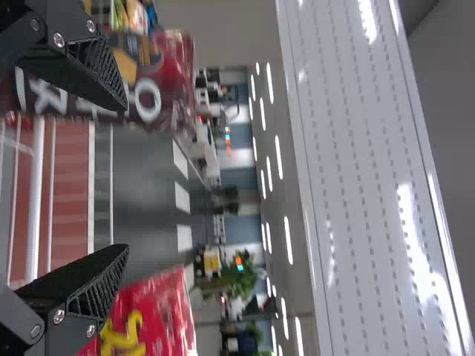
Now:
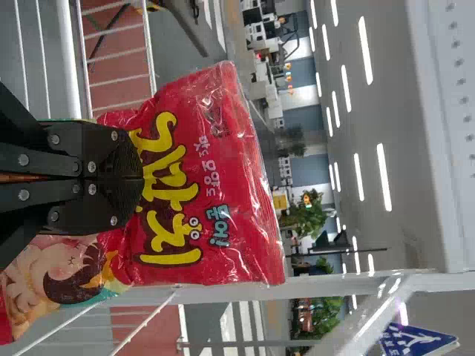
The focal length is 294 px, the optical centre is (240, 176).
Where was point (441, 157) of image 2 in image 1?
[322, 322]
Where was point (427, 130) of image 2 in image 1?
[314, 301]
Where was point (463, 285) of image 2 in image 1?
out of view
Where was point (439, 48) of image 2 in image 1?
[321, 243]
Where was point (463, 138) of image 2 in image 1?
[336, 309]
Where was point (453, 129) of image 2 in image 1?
[330, 302]
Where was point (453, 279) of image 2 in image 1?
out of view
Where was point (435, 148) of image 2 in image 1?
[319, 315]
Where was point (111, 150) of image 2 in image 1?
moved
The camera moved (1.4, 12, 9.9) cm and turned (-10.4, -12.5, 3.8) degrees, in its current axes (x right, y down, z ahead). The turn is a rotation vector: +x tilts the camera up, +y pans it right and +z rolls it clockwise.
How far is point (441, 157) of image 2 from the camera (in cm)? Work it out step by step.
In image 1: (322, 322)
Lens distortion: small
With the camera's turn undone = (322, 322) rotated by (10.4, 12.5, -3.8) degrees = (396, 262)
Shift in y = 262 - 157 = 105 px
Pixels from centre = 262 - 176 = 86 px
Depth = (focal length * move down - pixels from centre * move ahead) / shift = (294 * 12 - 86 * 9.9) / 105 = (3528 - 851.4) / 105 = 2676.6 / 105 = 25.5 cm
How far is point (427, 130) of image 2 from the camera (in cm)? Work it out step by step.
In image 1: (314, 301)
Lens distortion: small
With the camera's turn undone = (314, 301) rotated by (10.4, 12.5, -3.8) degrees = (388, 242)
Shift in y = 242 - 130 = 112 px
Pixels from centre = 242 - 176 = 66 px
Depth = (focal length * move down - pixels from centre * move ahead) / shift = (294 * 12 - 66 * 9.9) / 112 = (3528 - 653.4) / 112 = 2874.6 / 112 = 25.7 cm
